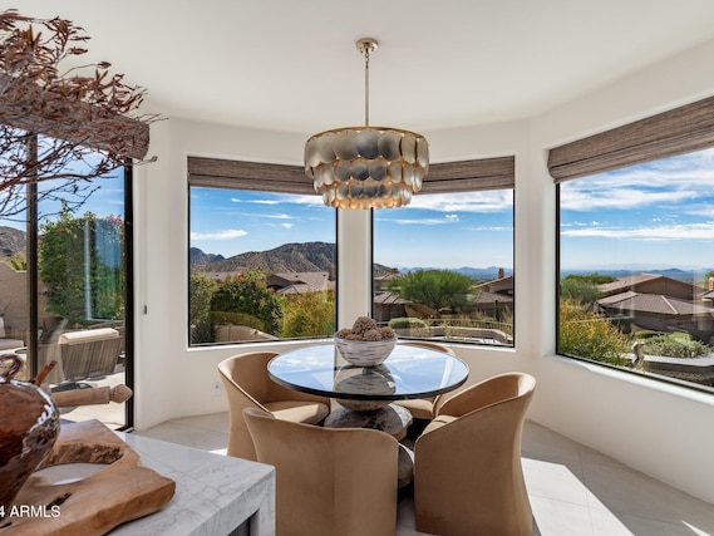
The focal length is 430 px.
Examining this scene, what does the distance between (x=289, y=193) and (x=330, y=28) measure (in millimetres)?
2190

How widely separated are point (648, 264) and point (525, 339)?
1.18 metres

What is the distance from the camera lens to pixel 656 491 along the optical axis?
8.40 ft

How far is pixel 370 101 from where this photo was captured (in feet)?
11.1

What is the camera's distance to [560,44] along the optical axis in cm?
246

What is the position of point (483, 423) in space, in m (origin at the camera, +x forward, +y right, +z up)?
(2.00, 0.60, -0.73)

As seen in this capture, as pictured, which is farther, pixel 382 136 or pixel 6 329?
pixel 6 329

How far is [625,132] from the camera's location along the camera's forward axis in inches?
117

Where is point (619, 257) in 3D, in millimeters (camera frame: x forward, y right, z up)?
(3159, 1966, 75)

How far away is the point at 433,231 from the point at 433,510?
2.70 metres

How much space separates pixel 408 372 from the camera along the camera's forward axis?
2522mm

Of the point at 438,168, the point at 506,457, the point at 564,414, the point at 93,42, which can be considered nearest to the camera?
the point at 506,457

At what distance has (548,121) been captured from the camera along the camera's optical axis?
353 cm

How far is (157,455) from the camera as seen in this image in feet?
3.80

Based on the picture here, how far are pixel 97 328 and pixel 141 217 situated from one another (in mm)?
919

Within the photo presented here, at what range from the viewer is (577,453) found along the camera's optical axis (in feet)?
10.1

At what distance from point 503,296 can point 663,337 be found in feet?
4.37

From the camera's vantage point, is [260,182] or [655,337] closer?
[655,337]

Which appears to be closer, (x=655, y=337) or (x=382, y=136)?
(x=382, y=136)

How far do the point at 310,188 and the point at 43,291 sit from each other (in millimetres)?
2348

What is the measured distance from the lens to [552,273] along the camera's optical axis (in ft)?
12.0

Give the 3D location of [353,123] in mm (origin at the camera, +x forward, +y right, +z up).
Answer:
(3927, -31, 1316)

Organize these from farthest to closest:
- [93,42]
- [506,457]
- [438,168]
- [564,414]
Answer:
[438,168] > [564,414] > [93,42] > [506,457]
